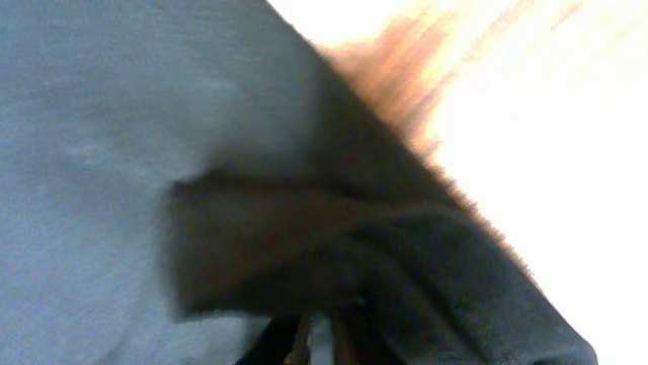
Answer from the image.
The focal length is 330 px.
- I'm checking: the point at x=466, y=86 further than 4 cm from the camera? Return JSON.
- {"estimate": true}
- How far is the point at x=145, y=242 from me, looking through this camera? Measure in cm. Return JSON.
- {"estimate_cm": 10.0}
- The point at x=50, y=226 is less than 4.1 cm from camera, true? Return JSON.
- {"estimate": false}
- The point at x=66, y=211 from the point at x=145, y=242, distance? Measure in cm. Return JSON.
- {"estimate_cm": 2.5}
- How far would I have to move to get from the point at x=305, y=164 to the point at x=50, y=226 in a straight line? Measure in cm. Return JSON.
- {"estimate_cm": 8.4}
